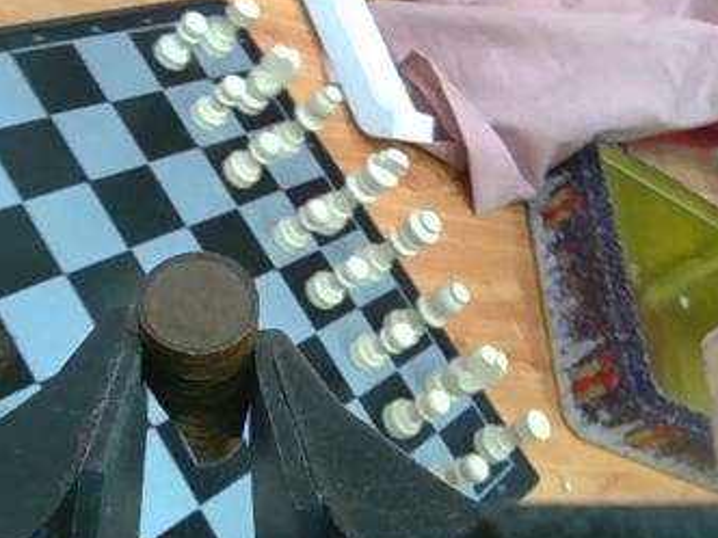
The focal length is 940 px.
What depth does the camera see the board at (7, 93) at? Use a full sentence.
The scene depth at the board at (7, 93) is 344 mm.

What depth does the camera see the spot at (554, 396) at? Use a full sentence.
The scene depth at the spot at (554, 396) is 516 mm.

What depth does the camera see the spot at (636, 98) at? Use a full sentence.
The scene depth at the spot at (636, 98) is 548 mm.

